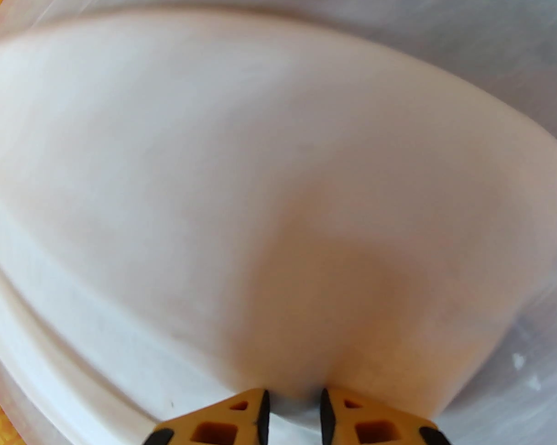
depth reading for the surface at x=316, y=299:
8.2 centimeters
nearest pick (the surface at x=96, y=330, the surface at x=376, y=169):
the surface at x=376, y=169
the surface at x=376, y=169 ↔ the surface at x=338, y=401 distance:
6.4 centimeters
the surface at x=165, y=393/the surface at x=401, y=236 farther from lens:
the surface at x=165, y=393
